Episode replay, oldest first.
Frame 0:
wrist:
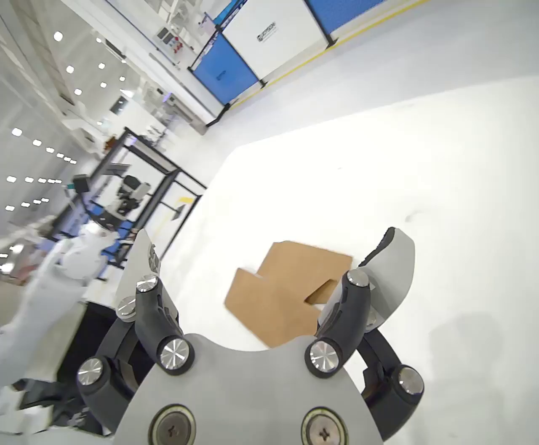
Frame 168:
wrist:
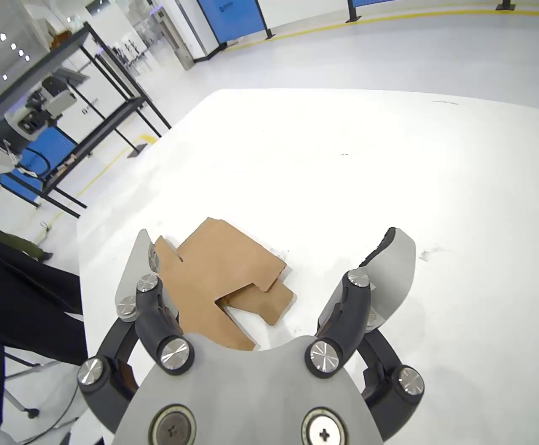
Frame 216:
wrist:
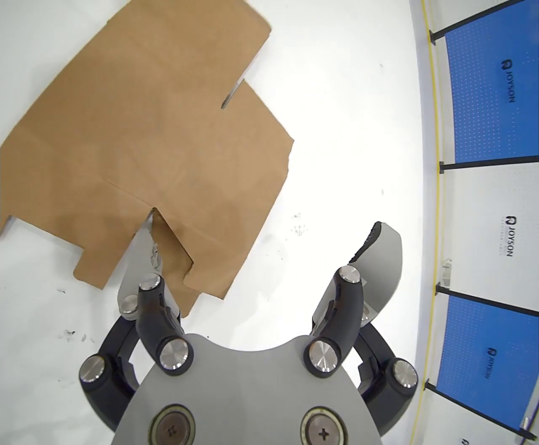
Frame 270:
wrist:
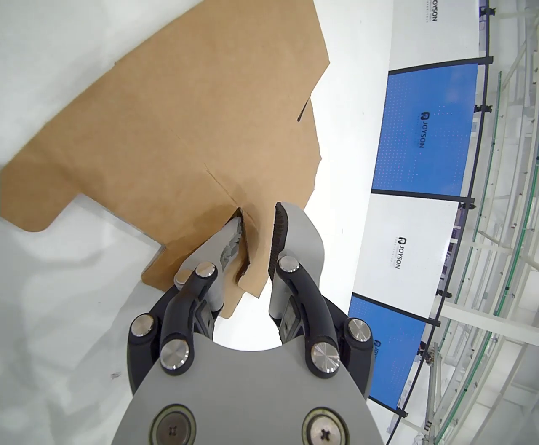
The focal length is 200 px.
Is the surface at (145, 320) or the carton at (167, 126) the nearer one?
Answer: the surface at (145, 320)
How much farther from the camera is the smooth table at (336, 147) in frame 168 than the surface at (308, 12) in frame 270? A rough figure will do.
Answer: 12 centimeters
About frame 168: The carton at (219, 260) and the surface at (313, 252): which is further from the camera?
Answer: the carton at (219, 260)
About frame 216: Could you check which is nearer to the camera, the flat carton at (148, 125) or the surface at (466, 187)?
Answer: the flat carton at (148, 125)
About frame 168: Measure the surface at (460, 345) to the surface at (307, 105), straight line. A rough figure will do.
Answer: around 40 centimeters
